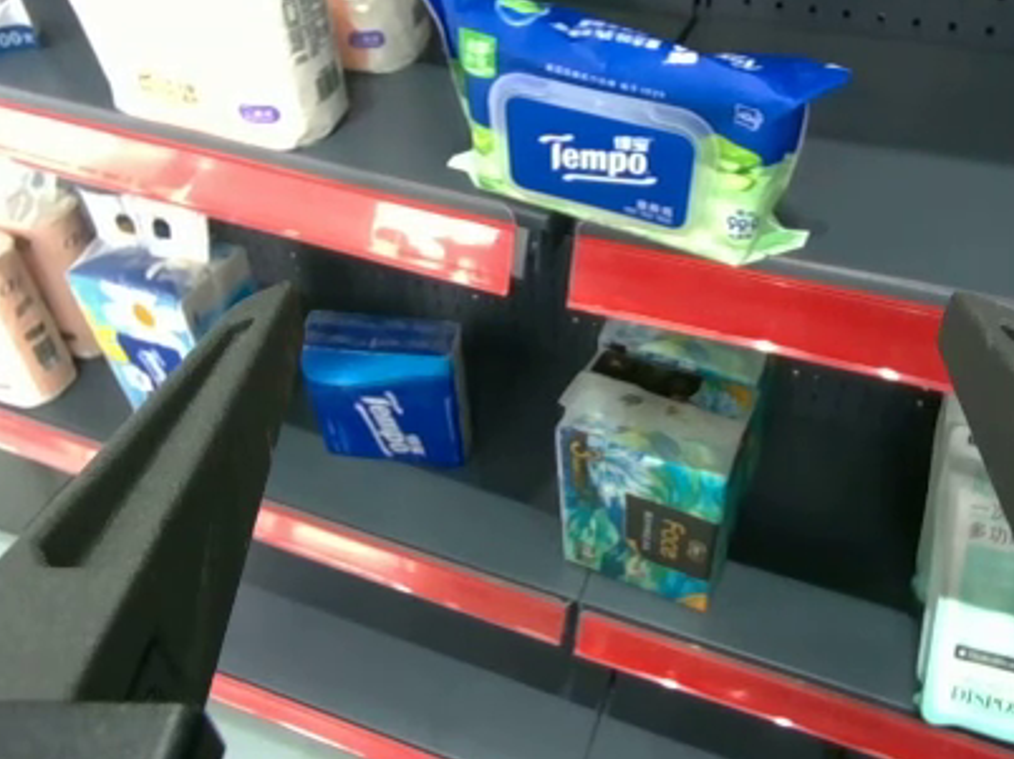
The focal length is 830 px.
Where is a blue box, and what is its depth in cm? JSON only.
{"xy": [382, 364], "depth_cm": 66.7}
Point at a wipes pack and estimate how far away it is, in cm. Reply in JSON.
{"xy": [634, 129], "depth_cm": 36.0}
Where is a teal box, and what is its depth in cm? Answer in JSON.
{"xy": [152, 301], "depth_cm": 64.5}
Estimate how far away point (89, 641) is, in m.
0.07
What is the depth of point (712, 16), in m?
0.58
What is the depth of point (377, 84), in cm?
50.9
